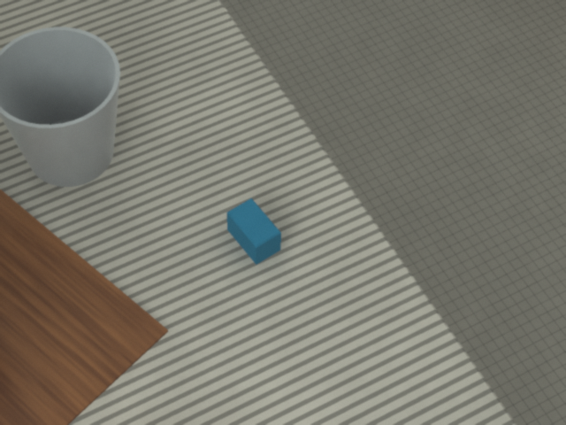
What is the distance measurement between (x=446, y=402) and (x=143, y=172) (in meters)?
0.280

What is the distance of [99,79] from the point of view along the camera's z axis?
804 mm

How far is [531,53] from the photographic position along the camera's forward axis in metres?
2.075

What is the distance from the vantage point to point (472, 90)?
2021mm

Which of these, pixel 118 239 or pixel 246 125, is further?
pixel 246 125

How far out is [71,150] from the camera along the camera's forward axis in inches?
30.21

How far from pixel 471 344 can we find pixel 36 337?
3.603ft

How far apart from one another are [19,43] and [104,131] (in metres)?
0.087

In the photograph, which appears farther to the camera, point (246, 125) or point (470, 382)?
point (246, 125)

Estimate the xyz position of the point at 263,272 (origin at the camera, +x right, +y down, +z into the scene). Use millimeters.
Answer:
(-13, 42, 778)

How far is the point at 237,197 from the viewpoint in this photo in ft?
2.666

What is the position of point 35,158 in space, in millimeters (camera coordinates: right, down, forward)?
(-175, -38, 782)

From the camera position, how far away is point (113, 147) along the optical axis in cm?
82.2

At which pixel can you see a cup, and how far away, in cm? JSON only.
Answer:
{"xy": [59, 94], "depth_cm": 82.6}

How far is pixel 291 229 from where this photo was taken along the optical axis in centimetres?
79.8

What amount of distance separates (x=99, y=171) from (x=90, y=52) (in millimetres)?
87

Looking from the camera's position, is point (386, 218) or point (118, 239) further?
point (386, 218)

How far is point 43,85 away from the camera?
0.815m
